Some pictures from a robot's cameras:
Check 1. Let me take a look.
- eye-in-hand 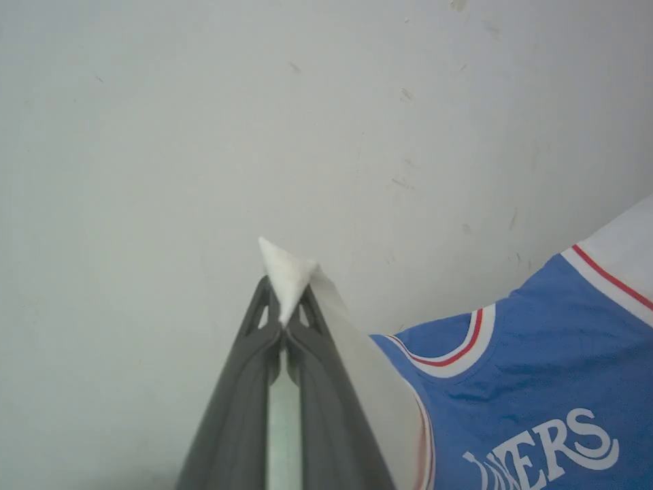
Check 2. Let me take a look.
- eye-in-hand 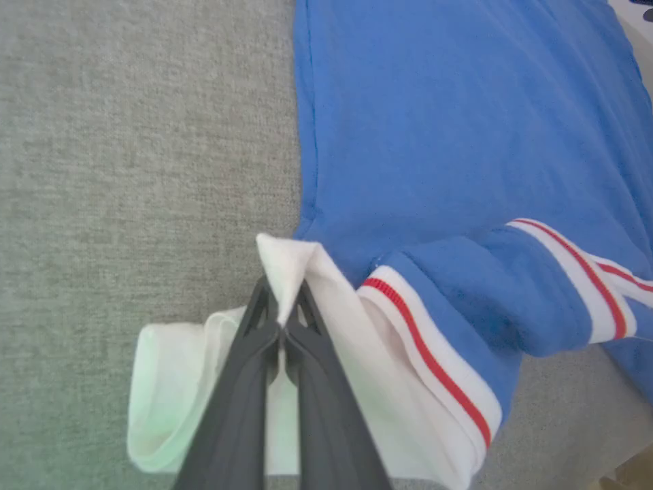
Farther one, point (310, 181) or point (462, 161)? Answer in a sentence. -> The farther one is point (462, 161).
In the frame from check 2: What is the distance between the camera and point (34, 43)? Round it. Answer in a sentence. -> I'd say 10 cm.
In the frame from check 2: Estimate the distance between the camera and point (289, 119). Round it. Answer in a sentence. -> It's about 13 cm away.
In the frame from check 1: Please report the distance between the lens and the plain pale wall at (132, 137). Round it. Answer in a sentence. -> I'd say 33 cm.
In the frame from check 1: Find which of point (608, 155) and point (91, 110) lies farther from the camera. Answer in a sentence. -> It would be point (608, 155).
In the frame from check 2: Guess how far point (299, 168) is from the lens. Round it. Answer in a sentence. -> That's 13 cm.
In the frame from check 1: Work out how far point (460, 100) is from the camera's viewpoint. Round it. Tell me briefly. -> Roughly 38 cm from the viewpoint.
